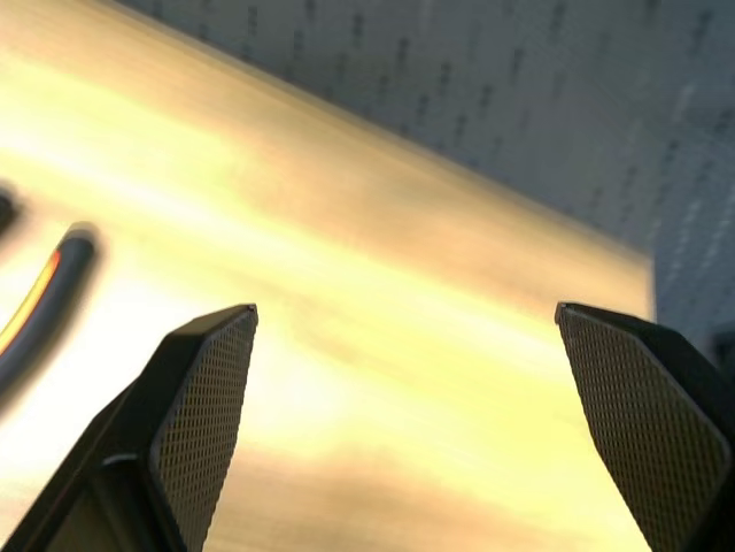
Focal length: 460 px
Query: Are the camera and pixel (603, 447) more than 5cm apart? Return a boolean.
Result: True
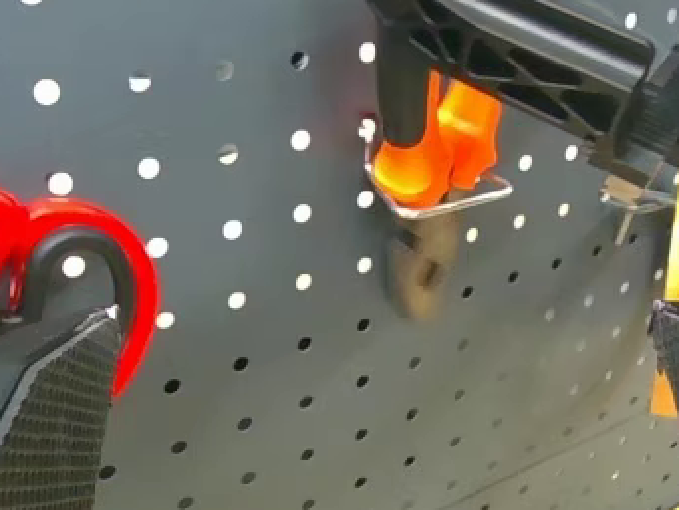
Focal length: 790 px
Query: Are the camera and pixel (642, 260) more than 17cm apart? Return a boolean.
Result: True
